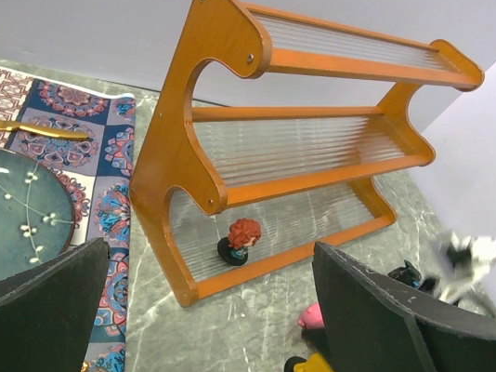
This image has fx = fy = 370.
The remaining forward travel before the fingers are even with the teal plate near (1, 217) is 17 centimeters.
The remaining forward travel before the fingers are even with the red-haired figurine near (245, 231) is 19 centimeters.
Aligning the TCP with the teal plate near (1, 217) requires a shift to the left.
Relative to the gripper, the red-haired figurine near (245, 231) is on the right.
